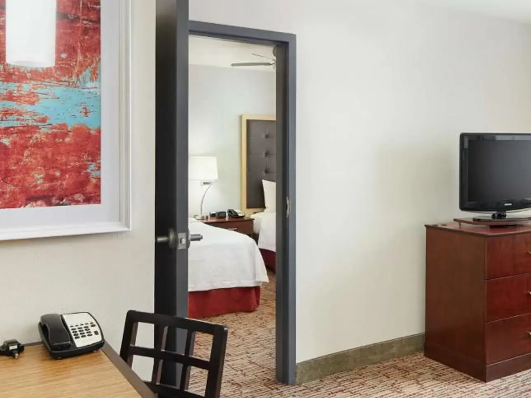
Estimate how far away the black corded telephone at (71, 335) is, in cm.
200.6
